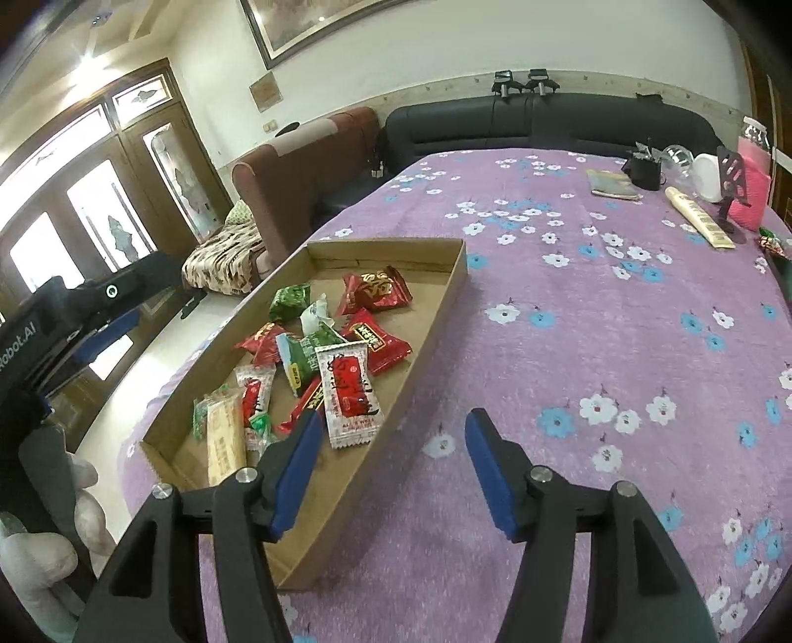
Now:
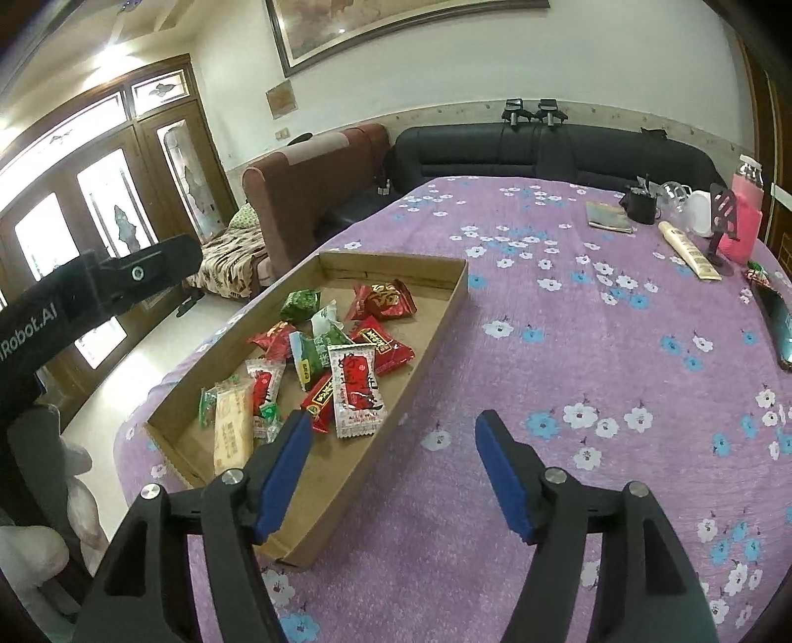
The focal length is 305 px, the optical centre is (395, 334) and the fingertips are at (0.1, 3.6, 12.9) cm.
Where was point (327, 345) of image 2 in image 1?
[314, 347]
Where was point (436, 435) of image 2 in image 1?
[439, 439]
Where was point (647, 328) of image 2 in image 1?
[664, 305]
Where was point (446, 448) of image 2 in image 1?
[451, 454]
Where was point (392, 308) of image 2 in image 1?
[385, 298]
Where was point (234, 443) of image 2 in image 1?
[226, 459]
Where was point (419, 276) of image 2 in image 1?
[413, 261]
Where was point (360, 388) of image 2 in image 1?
[353, 392]
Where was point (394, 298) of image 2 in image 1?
[387, 286]
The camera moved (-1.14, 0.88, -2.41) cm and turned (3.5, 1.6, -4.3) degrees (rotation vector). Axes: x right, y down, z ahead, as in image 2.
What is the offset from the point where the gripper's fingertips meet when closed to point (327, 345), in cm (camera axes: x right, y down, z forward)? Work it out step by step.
Same point in image 1: (314, 347)
Lens distortion: small
With the camera's turn undone = (314, 347) rotated by (-3.5, -1.6, 4.3) degrees = (303, 359)
Shift in x = 303 - 327 = -24 px
Pixels from centre = 303 - 395 = -92 px
Depth = (focal length * move right - pixels from centre * move ahead) / shift = (305 * (-1.14) - (-92) * (-2.41)) / (-24) = (-347.7 - 221.72) / (-24) = -569.42 / (-24) = 23.7 cm
Right of the camera = (x - centre x) * depth / focal length = (327 - 395) * 23.7 / 305 = -5.3 cm
Down from the camera = (y - centre y) * depth / focal length = (345 - 334) * 23.7 / 305 = 0.9 cm
From the fingertips = (right, down, depth) - fingertips = (-5.3, 0.9, 23.7) - (0.1, 3.6, 12.9) = (-5.4, -2.7, 10.8) cm
Between the fingers? no
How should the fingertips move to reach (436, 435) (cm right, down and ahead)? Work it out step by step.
Same point in image 1: (439, 439)
Lens distortion: small
With the camera's turn undone = (439, 439) rotated by (-3.5, -1.6, 4.3) degrees = (422, 463)
Shift in y = 463 - 435 = 28 px
Pixels from centre = 463 - 334 = 129 px
Depth = (focal length * move down - pixels from centre * move ahead) / shift = (305 * 0.88 - 129 * (-2.41)) / 28 = (268.4 - (-310.89)) / 28 = 579.29 / 28 = 20.7 cm
Right of the camera: about 2.9 cm
Down from the camera: about 7.1 cm
From the fingertips = (right, down, depth) - fingertips = (2.9, 7.1, 20.7) - (0.1, 3.6, 12.9) = (2.8, 3.5, 7.8) cm
Between the fingers? no
